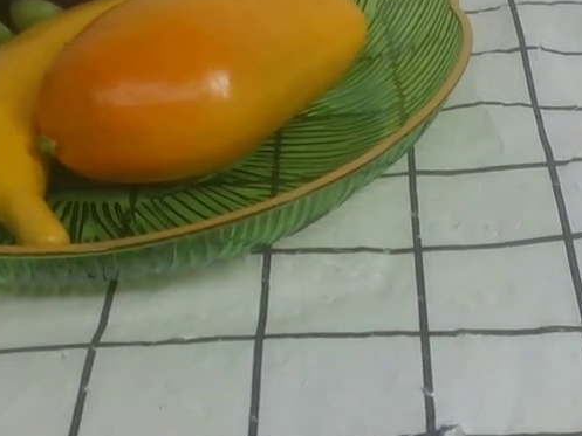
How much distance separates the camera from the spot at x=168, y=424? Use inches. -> ~11.4 in.
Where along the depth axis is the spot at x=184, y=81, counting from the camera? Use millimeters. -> ~345 mm.
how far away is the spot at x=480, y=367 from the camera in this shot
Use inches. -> ~11.6 in.
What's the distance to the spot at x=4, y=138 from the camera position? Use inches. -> ~13.7 in.
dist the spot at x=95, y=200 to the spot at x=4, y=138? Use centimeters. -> ~3.8 cm.
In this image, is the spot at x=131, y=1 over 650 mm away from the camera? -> No.
